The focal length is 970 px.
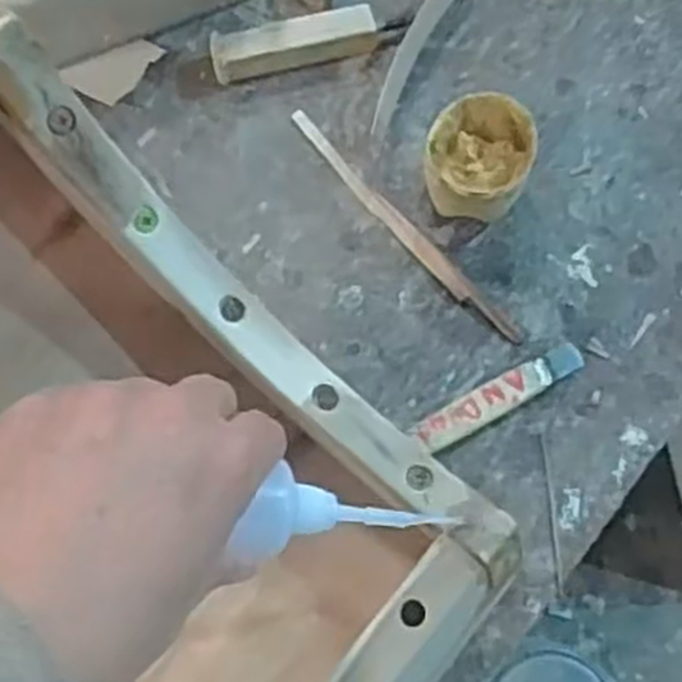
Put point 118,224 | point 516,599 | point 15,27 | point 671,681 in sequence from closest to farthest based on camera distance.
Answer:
point 15,27
point 118,224
point 516,599
point 671,681

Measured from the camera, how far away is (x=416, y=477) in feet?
1.219

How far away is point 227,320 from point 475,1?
1.052 ft

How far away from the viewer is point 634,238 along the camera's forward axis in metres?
0.535

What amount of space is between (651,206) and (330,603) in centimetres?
29.3

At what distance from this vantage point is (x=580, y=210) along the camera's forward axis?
0.540 m

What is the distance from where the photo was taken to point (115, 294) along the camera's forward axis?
393 millimetres

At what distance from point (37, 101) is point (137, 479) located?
13.9cm

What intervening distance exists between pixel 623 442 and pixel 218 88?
305 mm

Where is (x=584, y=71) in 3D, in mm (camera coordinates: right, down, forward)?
(145, -161, 568)

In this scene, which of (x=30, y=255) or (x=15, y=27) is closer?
(x=15, y=27)

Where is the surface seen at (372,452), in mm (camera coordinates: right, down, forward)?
(12, 42, 373)

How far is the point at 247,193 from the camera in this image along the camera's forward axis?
1.788 ft

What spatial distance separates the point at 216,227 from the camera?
53.8cm

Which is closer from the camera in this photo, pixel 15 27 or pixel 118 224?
pixel 15 27

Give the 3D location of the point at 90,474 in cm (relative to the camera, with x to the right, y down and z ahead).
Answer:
(-6.2, 3.3, 24.2)

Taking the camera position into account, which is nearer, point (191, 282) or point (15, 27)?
point (15, 27)

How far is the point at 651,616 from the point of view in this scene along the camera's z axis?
1272 mm

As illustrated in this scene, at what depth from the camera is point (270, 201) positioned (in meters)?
0.544

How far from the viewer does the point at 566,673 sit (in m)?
1.063

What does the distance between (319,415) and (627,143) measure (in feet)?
0.939

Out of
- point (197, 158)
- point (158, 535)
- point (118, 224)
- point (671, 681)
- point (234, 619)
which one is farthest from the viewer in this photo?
point (671, 681)

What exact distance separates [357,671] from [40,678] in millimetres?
161
